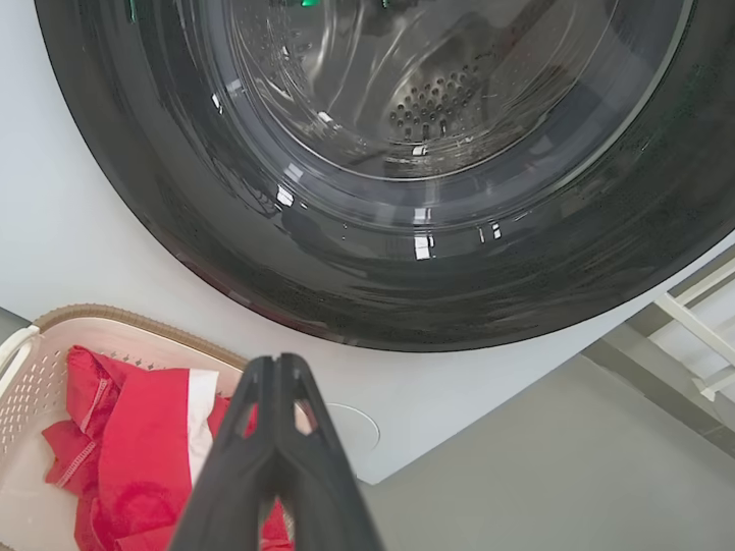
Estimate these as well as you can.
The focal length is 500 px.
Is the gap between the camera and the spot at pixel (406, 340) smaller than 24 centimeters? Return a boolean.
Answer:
false
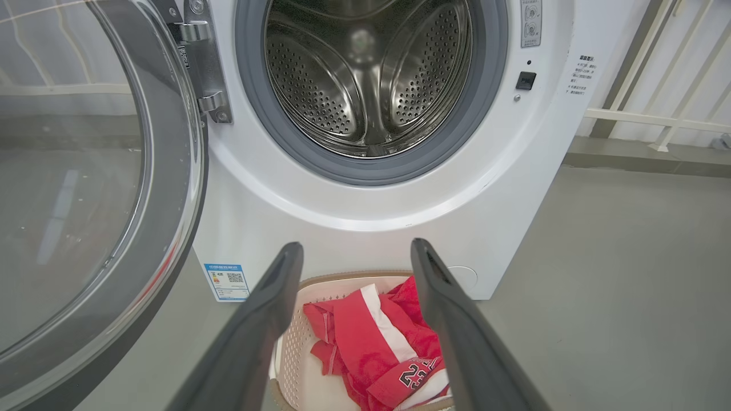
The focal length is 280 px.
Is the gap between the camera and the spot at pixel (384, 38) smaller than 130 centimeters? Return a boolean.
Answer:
true
